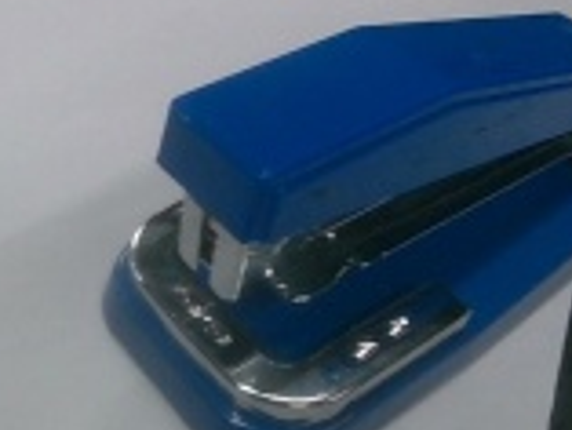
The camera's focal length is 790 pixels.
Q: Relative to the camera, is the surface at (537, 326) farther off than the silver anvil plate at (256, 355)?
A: Yes.
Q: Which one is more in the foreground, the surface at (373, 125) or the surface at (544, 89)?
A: surface at (373, 125)
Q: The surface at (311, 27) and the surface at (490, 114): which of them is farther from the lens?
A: surface at (311, 27)
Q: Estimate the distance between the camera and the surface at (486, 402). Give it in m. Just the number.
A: 0.158
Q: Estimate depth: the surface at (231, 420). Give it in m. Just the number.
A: 0.136
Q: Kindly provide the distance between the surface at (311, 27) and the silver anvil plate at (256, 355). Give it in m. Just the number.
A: 0.134
